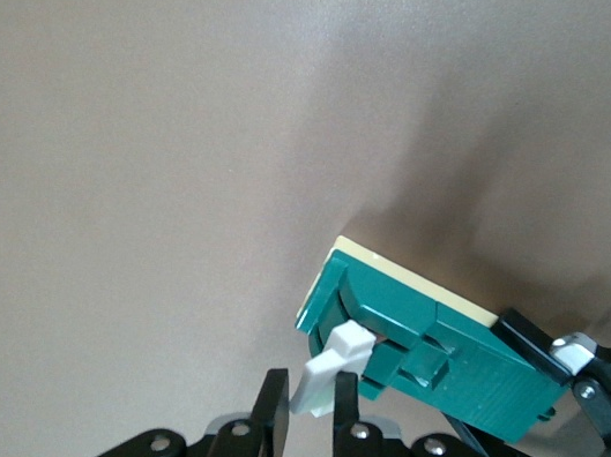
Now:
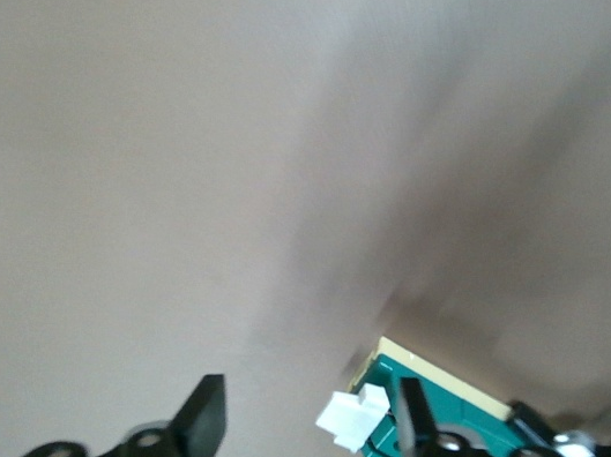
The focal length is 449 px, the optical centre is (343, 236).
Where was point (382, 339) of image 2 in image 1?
[340, 238]
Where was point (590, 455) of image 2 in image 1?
[591, 357]
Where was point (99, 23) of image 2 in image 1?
out of view
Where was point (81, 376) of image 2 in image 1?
[17, 315]
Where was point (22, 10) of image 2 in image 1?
out of view
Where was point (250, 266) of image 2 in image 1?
[182, 160]
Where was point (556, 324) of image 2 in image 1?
[545, 203]
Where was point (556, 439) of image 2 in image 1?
[554, 343]
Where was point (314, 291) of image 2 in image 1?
[258, 185]
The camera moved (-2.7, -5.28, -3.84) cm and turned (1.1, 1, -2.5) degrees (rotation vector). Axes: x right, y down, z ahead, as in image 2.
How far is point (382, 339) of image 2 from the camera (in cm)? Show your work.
Same point in image 1: (340, 238)
Lens distortion: small
Corrected for the turn = (340, 238) rotated by (-1.1, -1, 2.5) degrees = (332, 246)
Shift in y = 246 - 339 = -93 px
Pixels from centre = 246 - 236 = 10 px
Depth = (focal length * move down - pixels from centre * move ahead) / shift = (449 * (-5.28) - 10 * (-3.84)) / (-93) = (-2370.72 - (-38.4)) / (-93) = -2332.32 / (-93) = 25.1 cm
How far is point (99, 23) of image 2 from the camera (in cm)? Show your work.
Same point in image 1: out of view, so can't triangulate
Depth ≈ 22.0 cm
